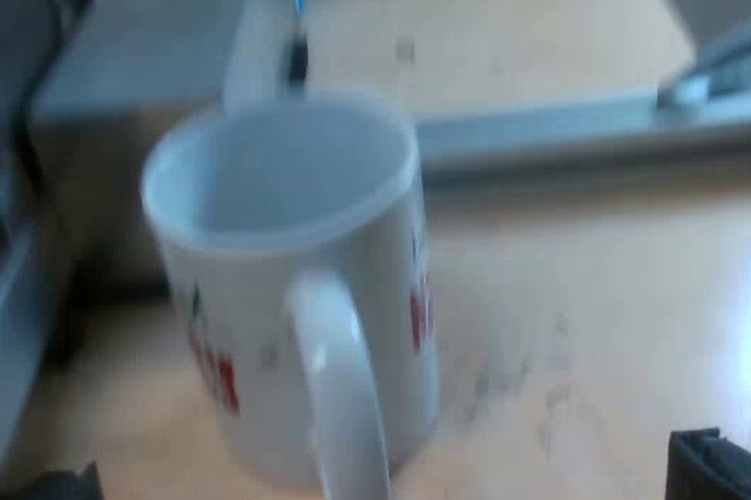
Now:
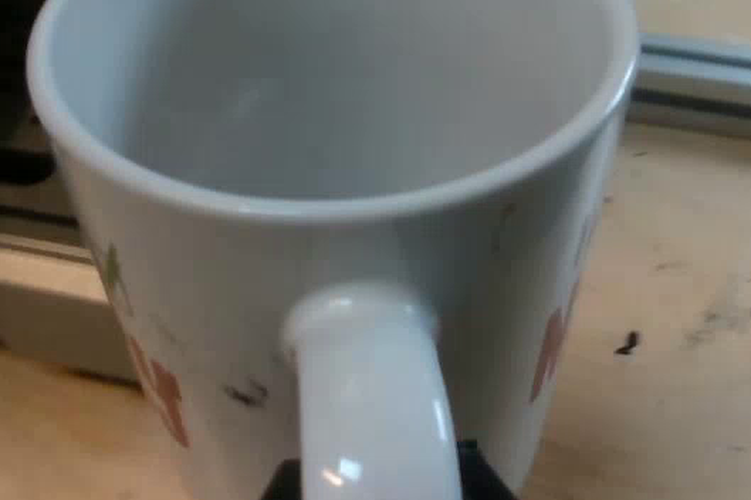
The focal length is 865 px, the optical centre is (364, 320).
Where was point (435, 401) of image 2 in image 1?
moved
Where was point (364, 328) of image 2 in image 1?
moved
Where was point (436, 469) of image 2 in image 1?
moved
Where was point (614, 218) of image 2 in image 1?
hidden
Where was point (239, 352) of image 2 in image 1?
moved
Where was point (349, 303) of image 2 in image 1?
moved
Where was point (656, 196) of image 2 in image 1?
[436, 262]
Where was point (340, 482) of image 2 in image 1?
moved
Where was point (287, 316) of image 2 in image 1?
moved
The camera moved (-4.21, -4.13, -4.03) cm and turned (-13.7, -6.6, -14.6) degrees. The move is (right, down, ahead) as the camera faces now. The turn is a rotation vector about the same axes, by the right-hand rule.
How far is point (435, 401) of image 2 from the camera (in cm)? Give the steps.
Match in image 1: it moved, so can't triangulate
Estimated depth ≈ 8.8 cm
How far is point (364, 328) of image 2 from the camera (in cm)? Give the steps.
Match in image 1: it moved, so can't triangulate
Estimated depth ≈ 9.4 cm
